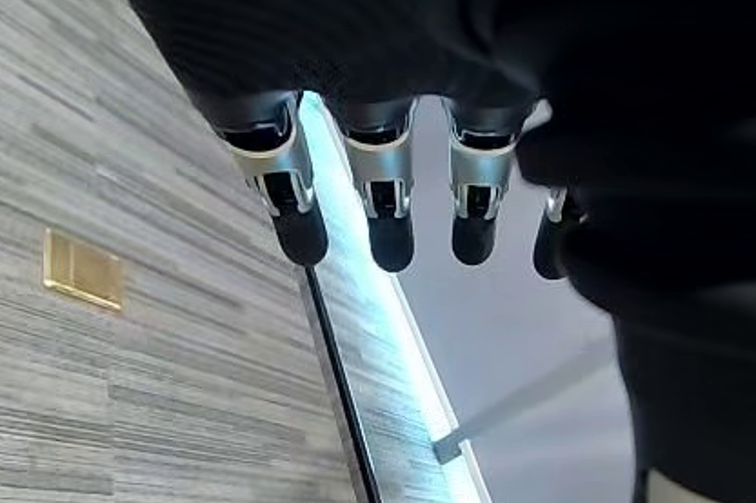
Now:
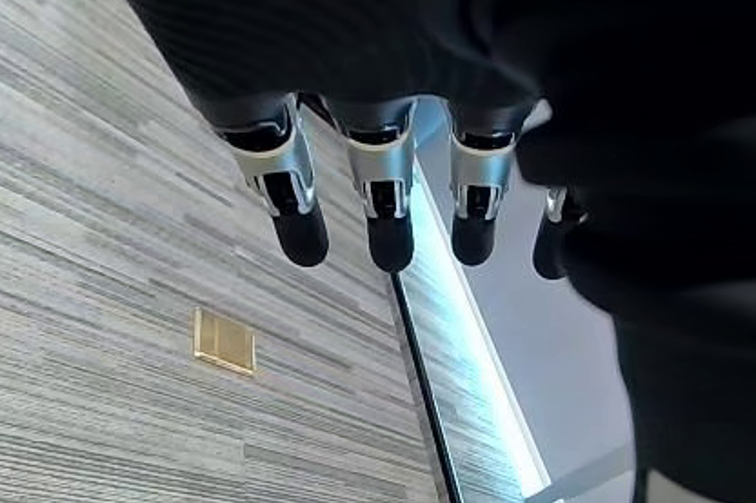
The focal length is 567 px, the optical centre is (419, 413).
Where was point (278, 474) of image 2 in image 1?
[153, 418]
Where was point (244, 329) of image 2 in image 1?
[108, 258]
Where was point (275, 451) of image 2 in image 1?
[148, 392]
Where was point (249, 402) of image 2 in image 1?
[115, 338]
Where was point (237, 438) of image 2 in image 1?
[100, 377]
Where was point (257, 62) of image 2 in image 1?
on the gripper
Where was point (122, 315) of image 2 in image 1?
out of view
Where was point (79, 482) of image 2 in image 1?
out of view
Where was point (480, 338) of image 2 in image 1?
[386, 280]
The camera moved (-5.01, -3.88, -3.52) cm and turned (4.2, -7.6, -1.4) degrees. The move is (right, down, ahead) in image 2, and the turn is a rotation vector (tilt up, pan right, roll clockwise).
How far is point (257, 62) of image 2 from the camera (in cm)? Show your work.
Same point in image 1: it moves with the camera, so can't triangulate
Depth ≈ 8.2 cm
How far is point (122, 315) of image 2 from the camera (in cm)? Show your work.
Same point in image 1: out of view, so can't triangulate
Depth ≈ 84.7 cm
